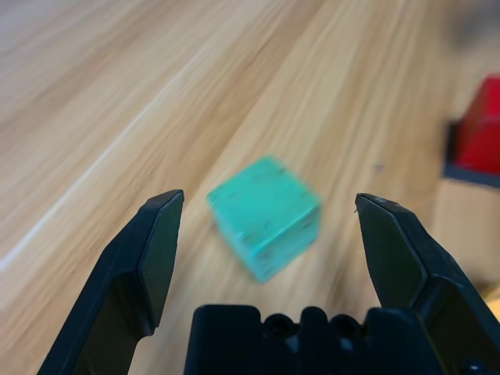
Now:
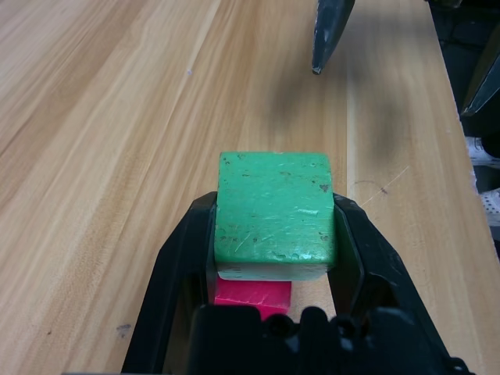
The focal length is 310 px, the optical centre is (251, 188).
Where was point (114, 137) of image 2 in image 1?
[340, 52]
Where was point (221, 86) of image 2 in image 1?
[433, 18]
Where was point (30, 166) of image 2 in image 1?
[276, 67]
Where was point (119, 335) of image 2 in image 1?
[372, 170]
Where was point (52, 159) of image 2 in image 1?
[292, 64]
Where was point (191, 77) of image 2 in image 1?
[401, 13]
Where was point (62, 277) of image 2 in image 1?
[317, 132]
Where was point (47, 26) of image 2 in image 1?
out of view
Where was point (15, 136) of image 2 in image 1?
[260, 50]
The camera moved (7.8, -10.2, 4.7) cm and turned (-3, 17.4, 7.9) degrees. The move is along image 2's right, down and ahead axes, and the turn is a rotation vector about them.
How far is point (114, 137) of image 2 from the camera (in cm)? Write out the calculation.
Match in image 1: (340, 52)
Lens distortion: small
Without the rotation = (340, 52) rotated by (3, -17.4, -7.9) degrees = (224, 32)
Disparity in x = 224 - 114 = 110 px
Pixels from centre = 224 - 251 = -27 px
Depth = (focal length * move right - pixels from centre * move ahead) / disparity = (310 * 7.8 - (-27) * 4.7) / 110 = (2418 - (-126.9)) / 110 = 2544.9 / 110 = 23.1 cm
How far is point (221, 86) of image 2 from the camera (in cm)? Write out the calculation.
Match in image 1: (433, 18)
Lens distortion: small
Without the rotation = (433, 18) rotated by (3, -17.4, -7.9) degrees = (303, 0)
Disparity in y = 0 - 86 = -86 px
Pixels from centre = 0 - 188 = -188 px
Depth = (focal length * move down - pixels from centre * move ahead) / disparity = (310 * (-10.2) - (-188) * 4.7) / (-86) = (-3162 - (-883.6)) / (-86) = -2278.4 / (-86) = 26.5 cm
